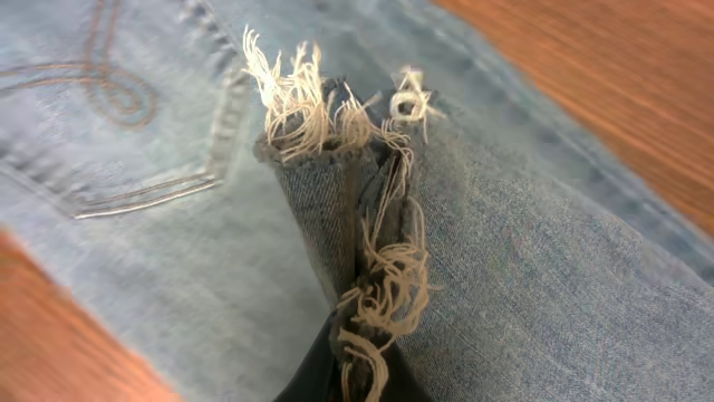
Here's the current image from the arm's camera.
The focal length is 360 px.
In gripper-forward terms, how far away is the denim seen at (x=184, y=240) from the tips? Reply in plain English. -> Along the gripper's pointing direction, the denim seen at (x=184, y=240) lies ahead of the fingertips by 9.1 centimeters.
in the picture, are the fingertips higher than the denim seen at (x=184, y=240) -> No.
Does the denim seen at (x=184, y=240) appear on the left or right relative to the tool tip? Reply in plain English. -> From the hand's current position, the denim seen at (x=184, y=240) is to the left.
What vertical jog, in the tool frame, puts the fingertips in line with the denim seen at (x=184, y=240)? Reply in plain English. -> The gripper's vertical error to the denim seen at (x=184, y=240), expressed in its own frame, is 2.7 centimeters down.
